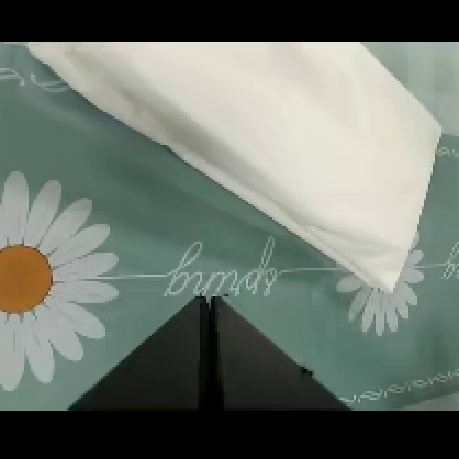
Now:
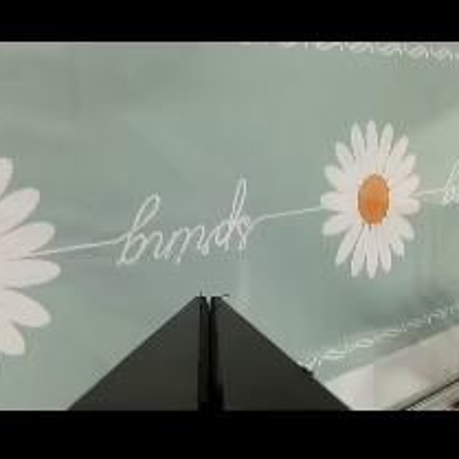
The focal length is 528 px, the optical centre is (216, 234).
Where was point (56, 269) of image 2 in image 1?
[115, 292]
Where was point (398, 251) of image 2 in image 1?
[403, 314]
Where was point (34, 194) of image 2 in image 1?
[105, 228]
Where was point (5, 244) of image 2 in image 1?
[79, 267]
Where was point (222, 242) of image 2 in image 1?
[251, 287]
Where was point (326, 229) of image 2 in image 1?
[339, 287]
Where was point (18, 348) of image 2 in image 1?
[78, 354]
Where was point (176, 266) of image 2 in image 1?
hidden
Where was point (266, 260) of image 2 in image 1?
[287, 308]
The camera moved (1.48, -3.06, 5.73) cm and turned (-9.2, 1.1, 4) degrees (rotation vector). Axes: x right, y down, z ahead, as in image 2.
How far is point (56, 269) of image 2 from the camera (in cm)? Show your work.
Same point in image 1: (115, 292)
Lens distortion: small
Corrected for the turn = (115, 292) rotated by (9.2, -1.1, -4) degrees = (106, 214)
Shift in y = 214 - 269 = -55 px
Pixels from centre = 214 - 234 = -20 px
Depth = (focal length * move down - pixels from centre * move ahead) / shift = (528 * (-3.06) - (-20) * 5.73) / (-55) = (-1615.68 - (-114.6)) / (-55) = -1501.08 / (-55) = 27.3 cm
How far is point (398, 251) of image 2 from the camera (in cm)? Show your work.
Same point in image 1: (403, 314)
Lens distortion: small
Corrected for the turn = (403, 314) rotated by (9.2, -1.1, -4) degrees = (392, 216)
Shift in y = 216 - 251 = -35 px
Pixels from centre = 216 - 234 = -18 px
Depth = (focal length * move down - pixels from centre * move ahead) / shift = (528 * (-3.06) - (-18) * 5.73) / (-35) = (-1615.68 - (-103.14)) / (-35) = -1512.54 / (-35) = 43.2 cm
